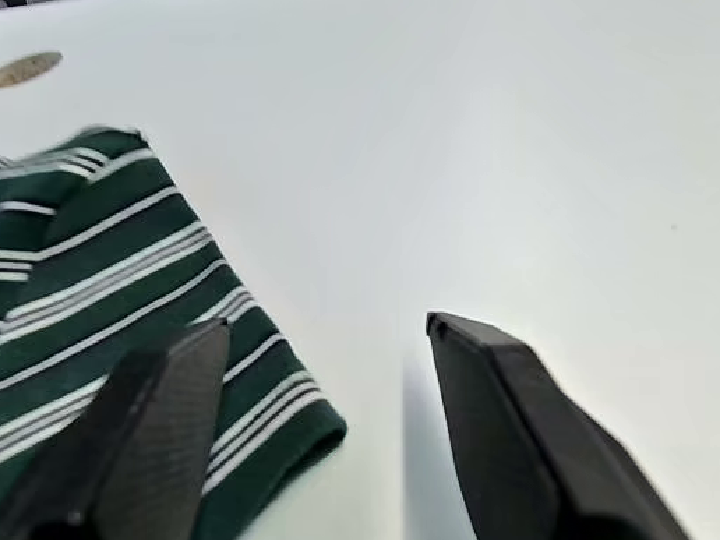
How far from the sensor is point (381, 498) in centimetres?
9.5

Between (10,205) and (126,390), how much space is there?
0.14m

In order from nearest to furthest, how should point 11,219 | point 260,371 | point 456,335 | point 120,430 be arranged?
point 120,430 < point 456,335 < point 260,371 < point 11,219

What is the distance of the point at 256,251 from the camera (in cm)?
14.7

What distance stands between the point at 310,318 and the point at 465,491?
6.4 cm

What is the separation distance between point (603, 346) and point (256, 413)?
9.4 centimetres

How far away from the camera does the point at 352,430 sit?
0.10 m

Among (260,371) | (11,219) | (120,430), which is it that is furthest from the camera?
(11,219)

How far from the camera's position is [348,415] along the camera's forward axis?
10.7 centimetres

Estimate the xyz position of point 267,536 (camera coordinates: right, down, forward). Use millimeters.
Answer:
(-20, 58, 91)

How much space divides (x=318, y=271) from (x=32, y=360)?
0.298 feet

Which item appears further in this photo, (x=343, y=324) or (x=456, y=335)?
(x=343, y=324)

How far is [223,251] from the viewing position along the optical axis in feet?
0.49

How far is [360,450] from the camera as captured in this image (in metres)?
0.10

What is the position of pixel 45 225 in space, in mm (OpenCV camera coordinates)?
(-118, -17, 155)

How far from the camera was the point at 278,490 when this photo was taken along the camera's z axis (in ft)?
0.32

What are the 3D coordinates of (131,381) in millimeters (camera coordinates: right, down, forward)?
(-37, 18, 67)

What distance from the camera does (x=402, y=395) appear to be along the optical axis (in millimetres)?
109

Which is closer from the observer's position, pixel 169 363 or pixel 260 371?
pixel 169 363

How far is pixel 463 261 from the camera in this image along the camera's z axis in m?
0.14

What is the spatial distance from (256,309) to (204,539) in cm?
6.0

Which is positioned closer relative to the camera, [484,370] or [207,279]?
[484,370]
